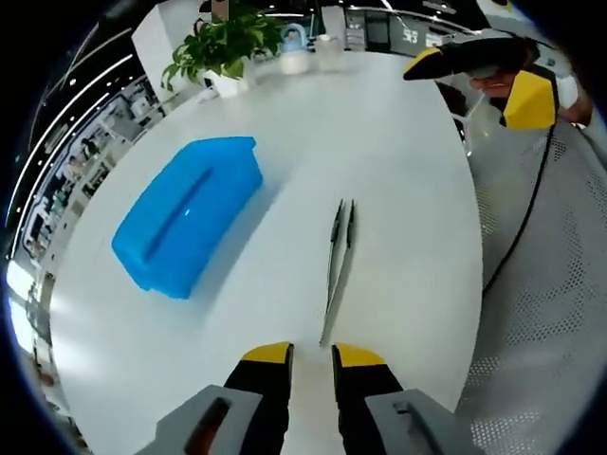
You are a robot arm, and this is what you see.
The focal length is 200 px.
Input: Am I right that pixel [161, 319] is closer to the camera than pixel [380, 137], or not? Write 1 for yes and 0 for no.
Output: 1
Input: From where the camera is, is pixel [424, 253] the more distant one compared to pixel [368, 124]? Write 1 for yes and 0 for no.
Output: 0
Input: Compared with pixel [399, 113], is pixel [407, 227] closer to the camera? Write 1 for yes and 0 for no.
Output: 1
Input: What is the distance between the camera and pixel [192, 162]? No need to be exact.
Output: 21 cm
Input: Please compute the straight-line distance between pixel [399, 113] and pixel [424, 253]. No need to be exact.
Output: 28 cm
Input: Can you estimate how far pixel [192, 162] is from pixel [407, 227]? No need to be exact.
Output: 27 cm
